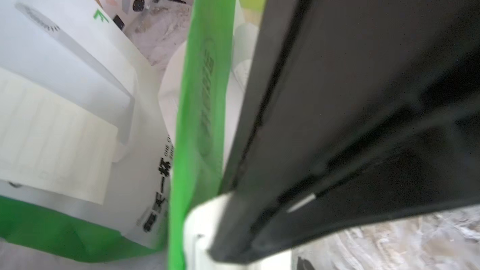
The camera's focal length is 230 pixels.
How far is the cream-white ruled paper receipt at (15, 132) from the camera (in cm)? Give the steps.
True size ~ 6.8 cm
Opposite edges: (5, 180), (28, 80)
Apparent size = sqrt((28 - 5)**2 + (180 - 80)**2) = 103 px
Depth = focal length * true size / apparent size = 230 * 6.8 / 103 = 15.2 cm
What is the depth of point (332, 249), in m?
0.295
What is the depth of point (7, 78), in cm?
15.0
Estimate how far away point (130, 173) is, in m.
0.220
